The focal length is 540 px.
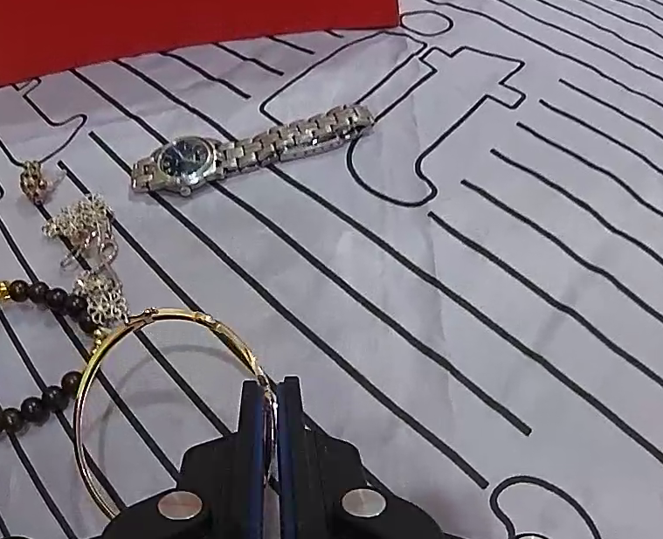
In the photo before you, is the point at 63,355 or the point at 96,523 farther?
the point at 63,355

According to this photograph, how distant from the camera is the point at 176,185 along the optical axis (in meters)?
0.19

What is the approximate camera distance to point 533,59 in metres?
0.21

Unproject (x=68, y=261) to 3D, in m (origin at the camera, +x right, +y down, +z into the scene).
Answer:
(-0.094, -0.003, 0.179)

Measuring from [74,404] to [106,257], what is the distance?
5.5cm

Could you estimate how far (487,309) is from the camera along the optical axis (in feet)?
0.51

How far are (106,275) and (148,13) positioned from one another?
13.1 centimetres

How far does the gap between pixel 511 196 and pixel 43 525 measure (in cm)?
18.0

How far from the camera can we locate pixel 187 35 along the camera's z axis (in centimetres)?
23.4

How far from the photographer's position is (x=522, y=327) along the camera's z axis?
5.90 inches

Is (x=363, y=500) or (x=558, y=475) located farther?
(x=558, y=475)

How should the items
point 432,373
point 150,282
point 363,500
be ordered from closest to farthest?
point 363,500 → point 432,373 → point 150,282

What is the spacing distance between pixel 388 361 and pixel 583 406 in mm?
57

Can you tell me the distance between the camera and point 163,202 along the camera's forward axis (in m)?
0.19

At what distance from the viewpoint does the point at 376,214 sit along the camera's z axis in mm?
177

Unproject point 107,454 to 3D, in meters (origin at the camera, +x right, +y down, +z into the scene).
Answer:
(-0.064, 0.054, 0.141)

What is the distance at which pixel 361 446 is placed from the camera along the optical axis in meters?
0.14

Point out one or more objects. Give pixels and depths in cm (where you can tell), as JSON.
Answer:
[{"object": "thin gold bangle", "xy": [130, 351]}, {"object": "grey striped sheet", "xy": [618, 245], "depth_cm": 16.0}]
